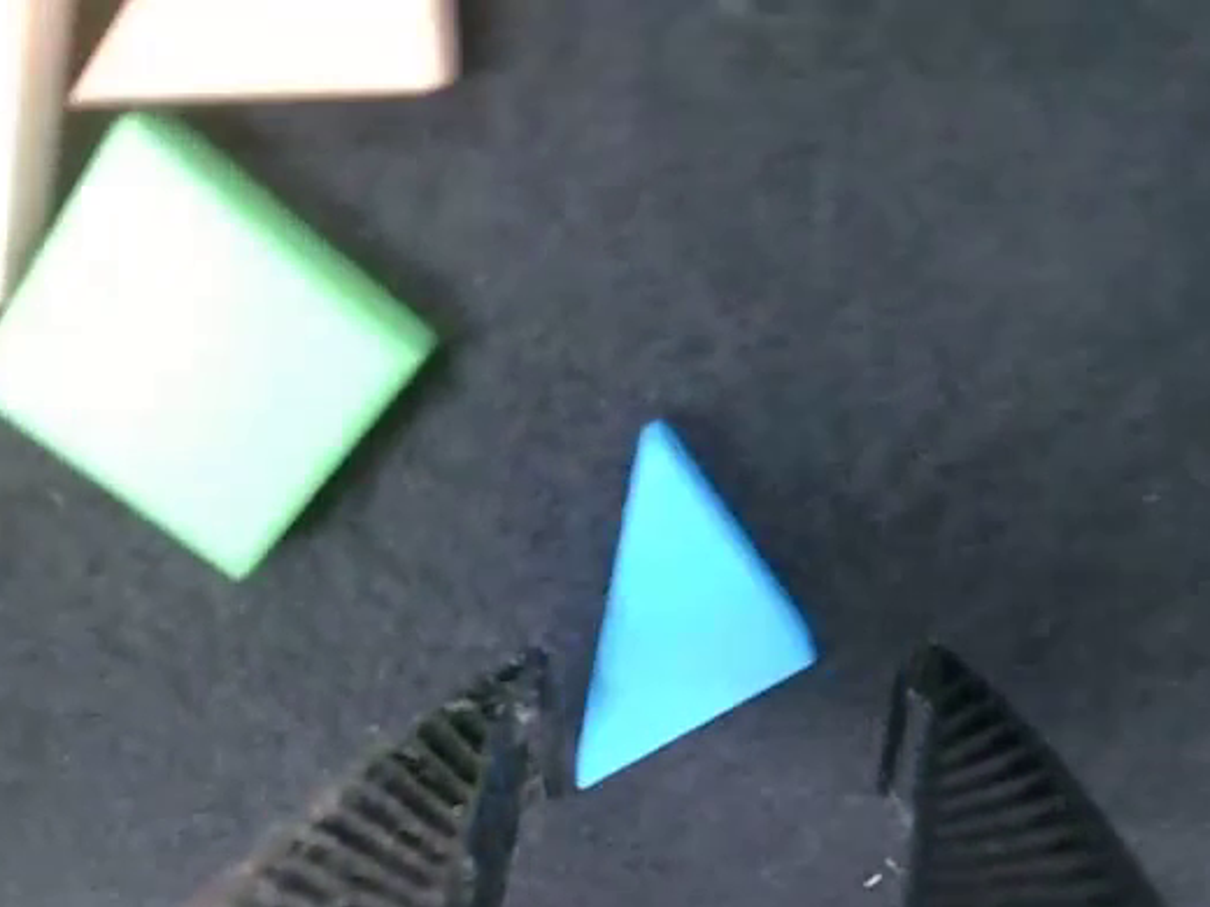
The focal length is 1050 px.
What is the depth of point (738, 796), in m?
0.157
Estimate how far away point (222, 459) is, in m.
0.122
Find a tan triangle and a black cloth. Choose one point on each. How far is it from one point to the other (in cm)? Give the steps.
Tan triangle: pixel (266, 47), depth: about 10.3 cm
Black cloth: pixel (1108, 282), depth: about 12.3 cm
Difference across the image: about 9.3 cm
Depth difference = 12.3 - 10.3 = 2.0 cm
Distance = sqrt(difference across the image^2 + depth difference^2) = sqrt(9.3^2 + 2.0^2) = 9.5 cm
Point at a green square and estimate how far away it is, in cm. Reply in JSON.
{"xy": [196, 352], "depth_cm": 11.7}
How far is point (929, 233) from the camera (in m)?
0.120
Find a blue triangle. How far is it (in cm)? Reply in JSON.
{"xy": [689, 610], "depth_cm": 13.8}
